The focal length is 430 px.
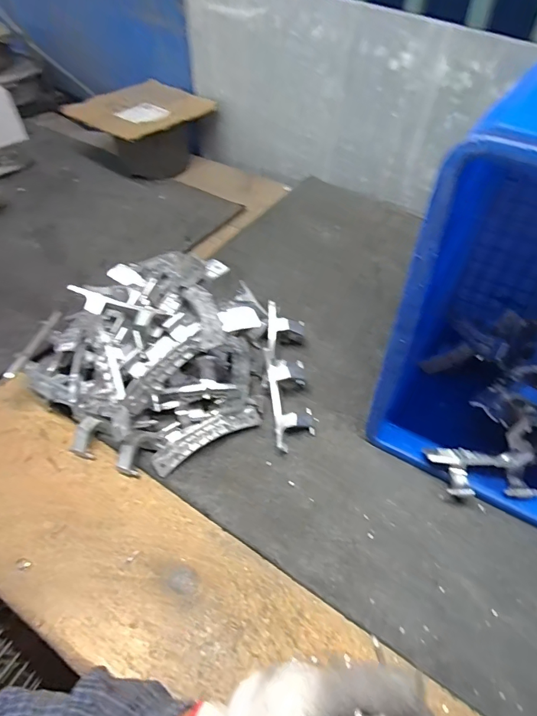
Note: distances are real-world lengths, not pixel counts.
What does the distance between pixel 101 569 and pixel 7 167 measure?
103.3cm

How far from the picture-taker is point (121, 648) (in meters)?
0.440

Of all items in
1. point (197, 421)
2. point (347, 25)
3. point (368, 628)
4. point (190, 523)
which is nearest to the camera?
point (368, 628)

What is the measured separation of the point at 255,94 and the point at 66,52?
0.599 meters

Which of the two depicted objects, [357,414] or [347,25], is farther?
[347,25]

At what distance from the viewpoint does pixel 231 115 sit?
1.083 meters

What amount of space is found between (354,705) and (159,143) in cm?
122.3

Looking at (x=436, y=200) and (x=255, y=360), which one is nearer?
(x=436, y=200)

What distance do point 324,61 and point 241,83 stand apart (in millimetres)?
207

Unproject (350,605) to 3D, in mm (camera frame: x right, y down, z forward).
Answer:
(90, 271, 448)

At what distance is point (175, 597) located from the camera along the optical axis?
1.538 ft

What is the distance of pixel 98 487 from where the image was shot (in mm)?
559

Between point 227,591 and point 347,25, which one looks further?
point 347,25

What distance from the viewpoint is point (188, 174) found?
1114 mm

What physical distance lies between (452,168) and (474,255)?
1.226 ft

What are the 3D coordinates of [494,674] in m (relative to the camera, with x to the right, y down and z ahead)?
(0.231, 0.325, 0.409)

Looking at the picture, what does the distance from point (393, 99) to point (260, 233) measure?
1.216 feet

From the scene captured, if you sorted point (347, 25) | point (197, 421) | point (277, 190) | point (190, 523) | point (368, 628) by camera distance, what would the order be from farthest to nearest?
point (277, 190) → point (347, 25) → point (197, 421) → point (190, 523) → point (368, 628)

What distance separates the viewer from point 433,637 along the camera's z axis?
434 mm

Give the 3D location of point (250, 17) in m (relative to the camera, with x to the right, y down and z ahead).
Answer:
(-0.035, -0.695, 0.909)

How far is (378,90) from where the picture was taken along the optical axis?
34.39 inches

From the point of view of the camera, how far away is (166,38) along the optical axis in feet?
3.505

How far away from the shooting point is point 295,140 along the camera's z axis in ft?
3.411
